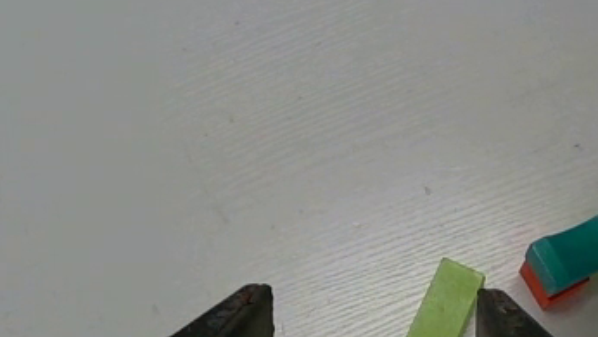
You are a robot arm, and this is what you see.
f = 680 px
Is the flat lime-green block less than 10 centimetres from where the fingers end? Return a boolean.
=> false
